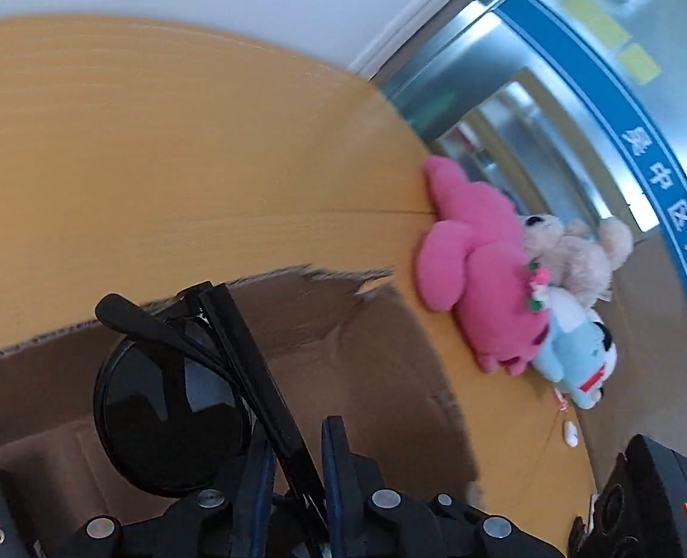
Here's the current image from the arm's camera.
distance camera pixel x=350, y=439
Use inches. approx. 9.5 inches
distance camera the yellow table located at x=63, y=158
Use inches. approx. 8.2 inches
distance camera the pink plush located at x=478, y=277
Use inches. approx. 15.5 inches
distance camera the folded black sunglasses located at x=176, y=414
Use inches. approx. 4.2 inches
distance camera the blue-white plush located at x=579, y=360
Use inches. approx. 17.3 inches
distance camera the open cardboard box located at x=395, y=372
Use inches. approx. 9.3 inches
